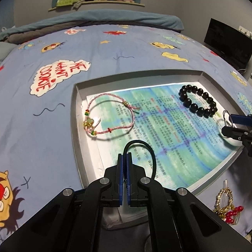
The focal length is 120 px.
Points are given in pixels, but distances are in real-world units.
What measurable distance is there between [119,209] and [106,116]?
4.77 inches

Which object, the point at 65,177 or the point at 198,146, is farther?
the point at 198,146

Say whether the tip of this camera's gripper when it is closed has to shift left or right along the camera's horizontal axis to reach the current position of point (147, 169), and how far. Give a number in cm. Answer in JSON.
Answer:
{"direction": "right", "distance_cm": 2.6}

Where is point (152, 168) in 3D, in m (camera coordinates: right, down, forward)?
(0.030, 0.049, 0.128)

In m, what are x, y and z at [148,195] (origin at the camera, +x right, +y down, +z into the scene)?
(0.014, 0.043, 0.064)

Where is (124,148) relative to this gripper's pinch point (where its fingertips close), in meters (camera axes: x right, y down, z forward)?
(-0.001, -0.010, 0.010)

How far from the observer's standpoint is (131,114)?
17.4 centimetres

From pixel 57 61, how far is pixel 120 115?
0.913 feet

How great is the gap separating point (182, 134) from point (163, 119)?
37 mm

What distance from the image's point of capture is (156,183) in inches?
2.83

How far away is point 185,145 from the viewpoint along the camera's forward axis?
149 mm

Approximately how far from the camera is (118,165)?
3.80 inches

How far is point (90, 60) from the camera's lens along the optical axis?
0.272 meters

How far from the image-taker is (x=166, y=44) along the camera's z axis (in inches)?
17.26

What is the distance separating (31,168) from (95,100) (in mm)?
140

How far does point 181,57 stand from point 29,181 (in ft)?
1.720

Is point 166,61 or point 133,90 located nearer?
point 133,90

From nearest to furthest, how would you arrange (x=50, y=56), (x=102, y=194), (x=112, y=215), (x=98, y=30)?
1. (x=102, y=194)
2. (x=112, y=215)
3. (x=50, y=56)
4. (x=98, y=30)

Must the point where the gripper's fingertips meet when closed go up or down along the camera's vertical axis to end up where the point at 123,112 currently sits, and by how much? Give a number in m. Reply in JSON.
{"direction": "up", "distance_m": 0.057}

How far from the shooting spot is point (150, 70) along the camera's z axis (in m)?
0.195

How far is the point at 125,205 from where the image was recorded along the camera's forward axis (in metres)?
0.100

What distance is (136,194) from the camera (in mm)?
66

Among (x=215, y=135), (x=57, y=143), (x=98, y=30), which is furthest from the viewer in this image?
(x=98, y=30)

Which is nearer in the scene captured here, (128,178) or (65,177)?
(128,178)

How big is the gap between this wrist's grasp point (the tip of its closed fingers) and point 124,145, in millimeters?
20

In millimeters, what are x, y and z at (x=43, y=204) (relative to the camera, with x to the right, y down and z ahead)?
(-93, 88, 88)

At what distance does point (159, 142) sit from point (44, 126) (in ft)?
0.553
